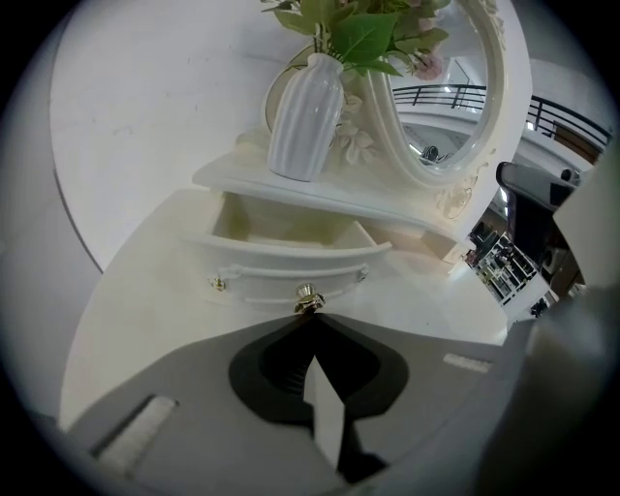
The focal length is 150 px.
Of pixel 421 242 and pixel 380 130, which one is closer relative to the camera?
pixel 380 130

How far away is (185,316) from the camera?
9.6 centimetres

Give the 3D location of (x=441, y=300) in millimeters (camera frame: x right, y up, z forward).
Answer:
(251, -106, 218)

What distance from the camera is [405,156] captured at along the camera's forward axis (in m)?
0.226

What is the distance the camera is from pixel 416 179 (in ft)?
0.879

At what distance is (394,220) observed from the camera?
0.586ft

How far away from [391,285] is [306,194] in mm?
190

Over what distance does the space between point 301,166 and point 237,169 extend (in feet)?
0.207

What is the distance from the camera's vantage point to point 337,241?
19.9cm

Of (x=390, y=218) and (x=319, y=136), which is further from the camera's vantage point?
(x=390, y=218)

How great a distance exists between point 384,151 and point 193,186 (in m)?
0.368

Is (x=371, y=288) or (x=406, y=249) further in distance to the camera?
(x=406, y=249)

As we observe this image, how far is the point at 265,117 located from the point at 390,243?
13.43 inches

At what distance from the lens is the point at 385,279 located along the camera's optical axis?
0.214m

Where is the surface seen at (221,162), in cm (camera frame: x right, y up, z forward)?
(-9.7, 9.1, 13.0)

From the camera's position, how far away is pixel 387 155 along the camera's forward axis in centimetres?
22.7

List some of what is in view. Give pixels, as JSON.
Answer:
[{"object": "white curved-front drawer", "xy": [292, 274]}, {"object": "white counter", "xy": [127, 321]}]

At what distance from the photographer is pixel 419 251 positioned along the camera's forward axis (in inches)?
13.65
